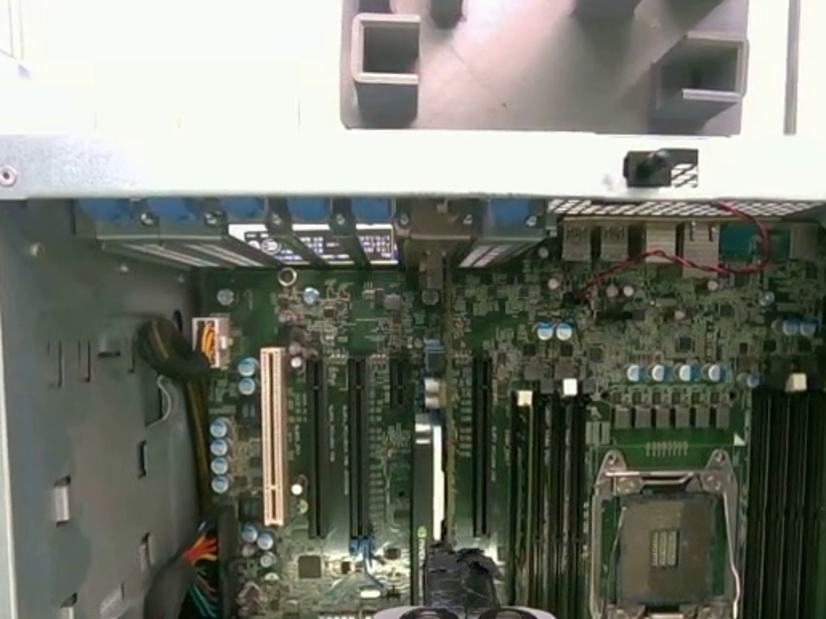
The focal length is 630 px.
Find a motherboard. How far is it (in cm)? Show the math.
Pixel: (541, 412)
Endpoints: (210, 430), (750, 424)
Span in the image = √((750 − 210)² + (430 − 424)²) = 540 px
Actual span ≈ 27.3 cm
Depth = focal length × actual span / span in the image = 630 × 27.3 / 540 = 31.9 cm
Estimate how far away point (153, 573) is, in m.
0.26
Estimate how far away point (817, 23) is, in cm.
33.0
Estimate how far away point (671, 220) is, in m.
0.28
